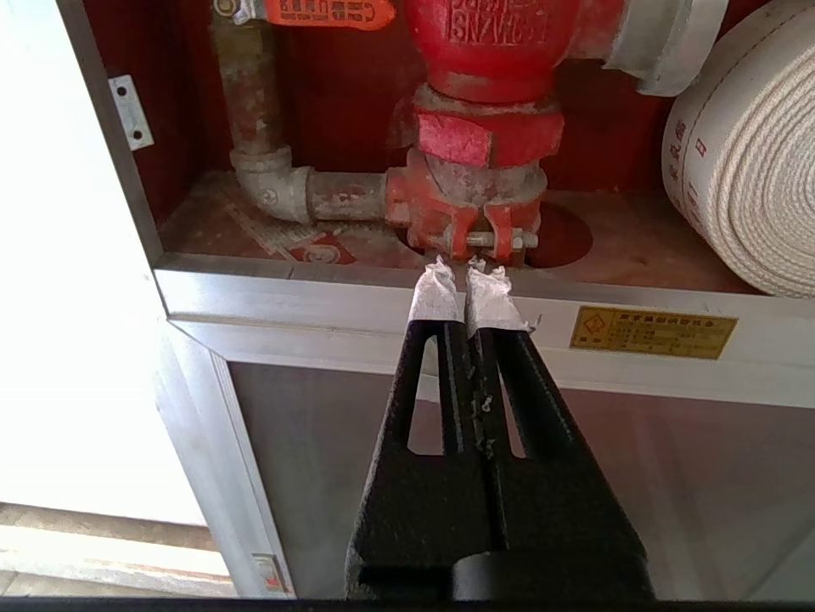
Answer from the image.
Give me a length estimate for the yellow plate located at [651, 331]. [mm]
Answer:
93 mm.
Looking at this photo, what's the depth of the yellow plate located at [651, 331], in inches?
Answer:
13.0 in.
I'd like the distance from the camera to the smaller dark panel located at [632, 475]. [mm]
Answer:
425 mm.
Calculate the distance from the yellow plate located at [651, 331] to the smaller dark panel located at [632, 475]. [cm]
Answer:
15.3 cm.
